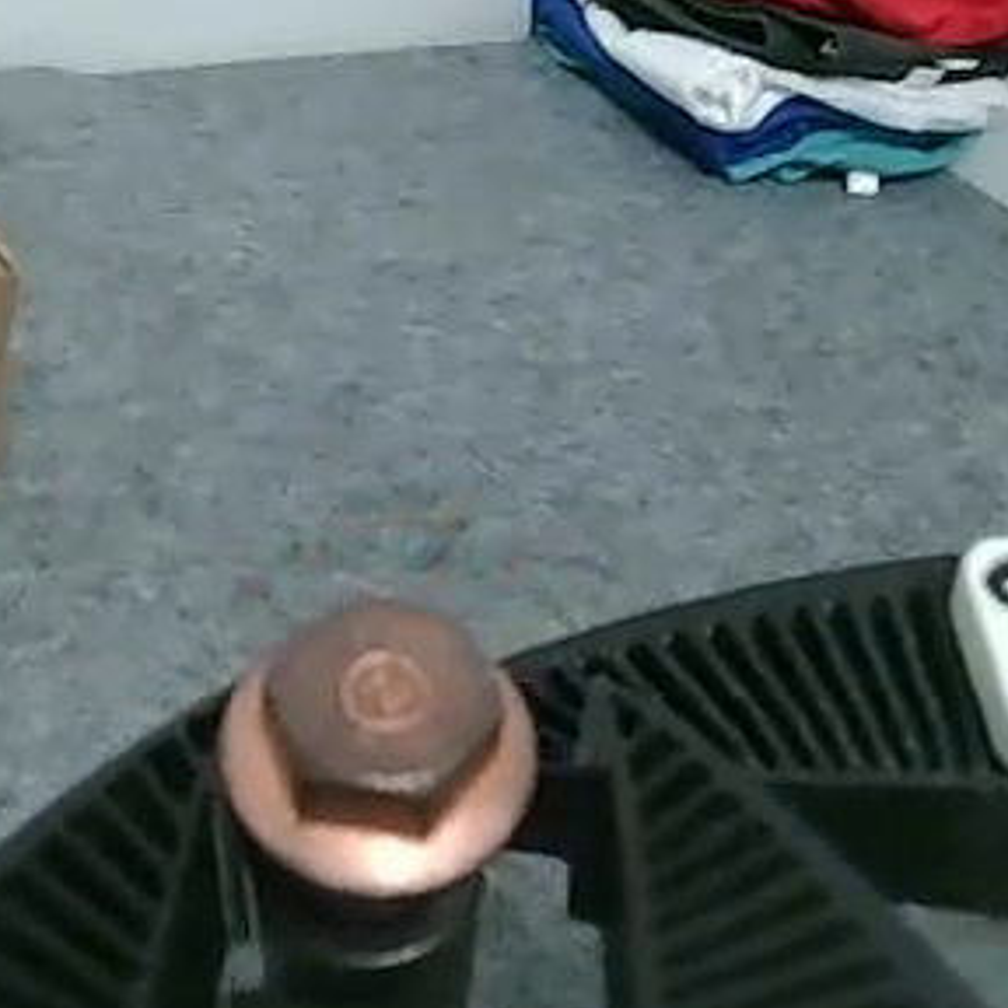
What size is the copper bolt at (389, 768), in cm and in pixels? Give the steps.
Actual size ≈ 2.1 cm
Opposite edges: (281, 651), (480, 867)
Apparent size = √((480 - 281)² + (867 - 651)²) = 294 px
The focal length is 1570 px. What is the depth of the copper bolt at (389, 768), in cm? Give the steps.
Depth = focal length · actual size / apparent size = 1570 · 2.1 / 294 = 11.2 cm
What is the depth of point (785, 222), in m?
0.64
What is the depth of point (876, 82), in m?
0.66
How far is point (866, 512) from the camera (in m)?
0.48
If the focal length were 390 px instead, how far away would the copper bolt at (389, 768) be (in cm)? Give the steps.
Depth = focal length · actual size / apparent size = 390 · 2.1 / 294 = 2.8 cm
